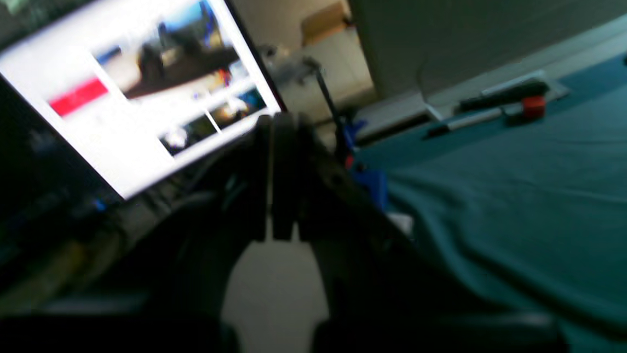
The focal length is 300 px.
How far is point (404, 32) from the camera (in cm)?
65.4
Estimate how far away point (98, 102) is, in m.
0.56
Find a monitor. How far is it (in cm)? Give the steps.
Location: (138, 75)
Edge pixels: (55, 130), (239, 26)
Span in pixels = √((239 - 55)² + (130 - 26)²) = 211 px
Actual span ≈ 40.3 cm
Depth = focal length × actual span / span in pixels = 300 × 40.3 / 211 = 57.3 cm
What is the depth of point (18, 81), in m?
0.51
